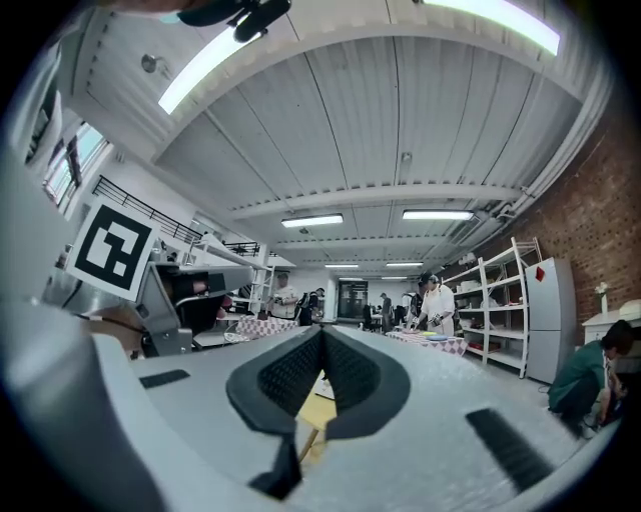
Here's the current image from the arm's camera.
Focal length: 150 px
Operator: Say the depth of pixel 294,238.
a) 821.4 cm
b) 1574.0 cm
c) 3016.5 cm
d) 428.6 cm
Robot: d
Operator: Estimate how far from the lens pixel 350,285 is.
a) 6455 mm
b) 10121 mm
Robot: a
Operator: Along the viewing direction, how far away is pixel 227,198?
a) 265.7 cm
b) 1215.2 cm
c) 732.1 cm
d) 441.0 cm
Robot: a
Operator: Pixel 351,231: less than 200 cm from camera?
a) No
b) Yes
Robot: a
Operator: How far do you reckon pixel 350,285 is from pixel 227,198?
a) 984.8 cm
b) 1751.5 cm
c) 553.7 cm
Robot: c
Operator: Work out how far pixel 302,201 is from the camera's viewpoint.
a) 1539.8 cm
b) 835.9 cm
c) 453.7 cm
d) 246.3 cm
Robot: d
